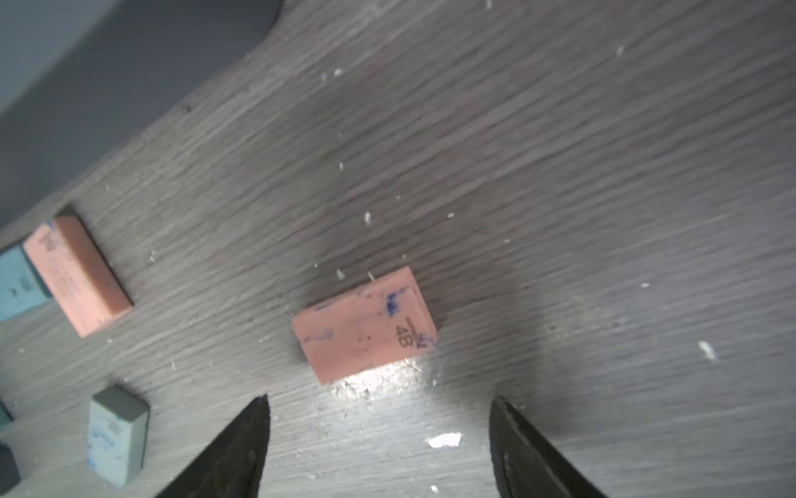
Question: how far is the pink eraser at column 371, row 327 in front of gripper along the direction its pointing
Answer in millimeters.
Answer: 8 millimeters

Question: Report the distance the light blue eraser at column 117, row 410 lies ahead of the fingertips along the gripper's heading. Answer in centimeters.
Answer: 2.5 centimeters

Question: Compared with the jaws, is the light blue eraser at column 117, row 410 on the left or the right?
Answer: Left

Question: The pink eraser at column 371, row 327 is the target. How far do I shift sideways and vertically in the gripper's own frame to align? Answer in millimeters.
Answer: 6 millimeters left; 26 millimeters up

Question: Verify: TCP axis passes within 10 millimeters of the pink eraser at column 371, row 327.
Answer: No

